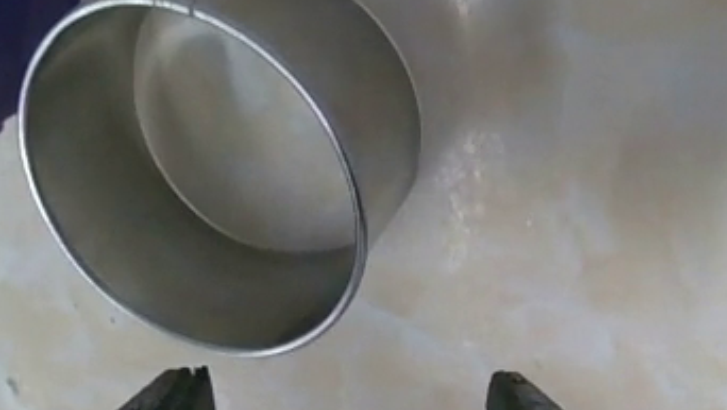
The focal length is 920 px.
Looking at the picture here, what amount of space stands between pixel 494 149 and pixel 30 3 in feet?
0.309

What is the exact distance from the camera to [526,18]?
6.55 inches

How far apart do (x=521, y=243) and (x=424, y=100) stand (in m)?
0.035

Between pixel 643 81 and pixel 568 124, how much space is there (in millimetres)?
16

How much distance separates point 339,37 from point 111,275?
69 mm

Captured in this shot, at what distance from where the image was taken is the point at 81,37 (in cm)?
17.0

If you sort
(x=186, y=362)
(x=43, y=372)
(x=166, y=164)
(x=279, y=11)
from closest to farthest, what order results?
(x=279, y=11) < (x=166, y=164) < (x=186, y=362) < (x=43, y=372)

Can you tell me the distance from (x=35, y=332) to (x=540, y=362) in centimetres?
14.0

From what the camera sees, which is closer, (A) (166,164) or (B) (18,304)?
(A) (166,164)

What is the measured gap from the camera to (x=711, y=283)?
176mm

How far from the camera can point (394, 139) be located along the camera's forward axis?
0.171 meters

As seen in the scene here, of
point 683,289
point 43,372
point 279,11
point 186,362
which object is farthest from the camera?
point 43,372

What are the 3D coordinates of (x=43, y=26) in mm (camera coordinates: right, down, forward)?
(-64, -36, 187)

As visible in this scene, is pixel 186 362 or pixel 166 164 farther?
pixel 186 362

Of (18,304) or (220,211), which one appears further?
(18,304)

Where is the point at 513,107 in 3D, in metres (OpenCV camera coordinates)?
(0.028, -0.018, 0.175)

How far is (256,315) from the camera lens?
7.42 inches

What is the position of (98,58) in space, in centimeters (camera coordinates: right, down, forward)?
(-5.3, -2.9, 18.5)

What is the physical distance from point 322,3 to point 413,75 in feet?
0.076

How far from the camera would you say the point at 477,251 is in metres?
0.191

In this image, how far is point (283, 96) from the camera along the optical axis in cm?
19.1

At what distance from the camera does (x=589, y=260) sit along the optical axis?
7.21 inches

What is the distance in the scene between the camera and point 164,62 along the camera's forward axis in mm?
197
